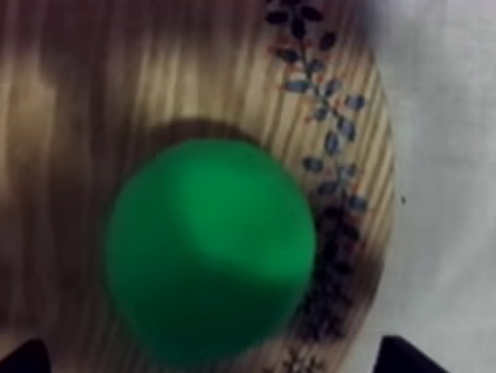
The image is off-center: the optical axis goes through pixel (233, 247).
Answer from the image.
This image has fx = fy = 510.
### With axes x right, y down, z forward, give the vector in m that goes from the camera to the pear.
-0.006, 0.001, 0.125

